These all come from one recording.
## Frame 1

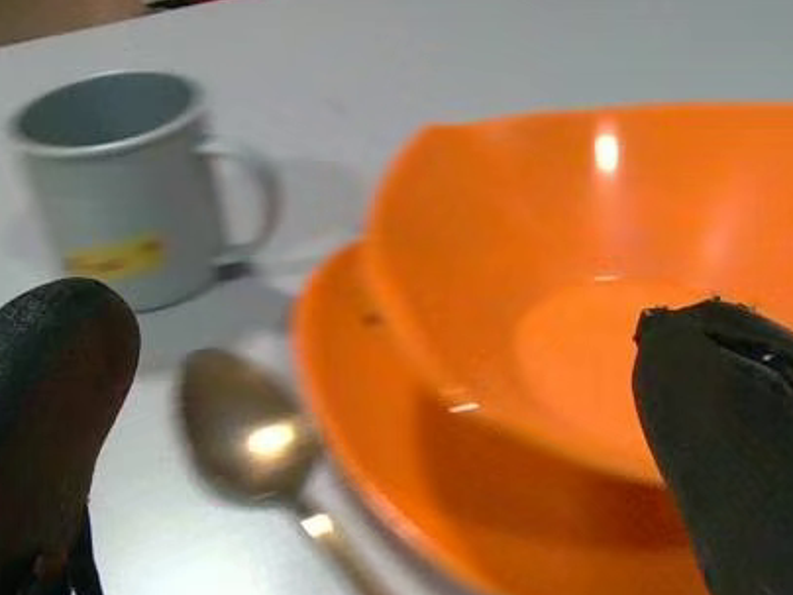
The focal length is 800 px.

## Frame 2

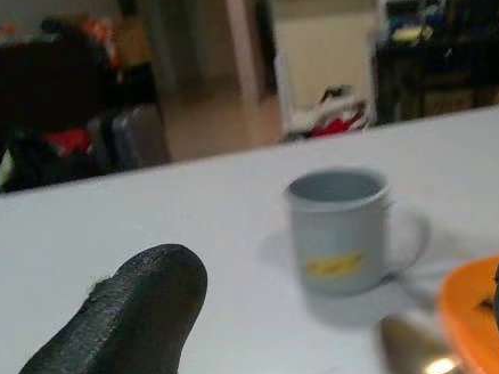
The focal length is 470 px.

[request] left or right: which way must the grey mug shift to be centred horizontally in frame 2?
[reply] left
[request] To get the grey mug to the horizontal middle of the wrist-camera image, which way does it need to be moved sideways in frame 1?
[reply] right
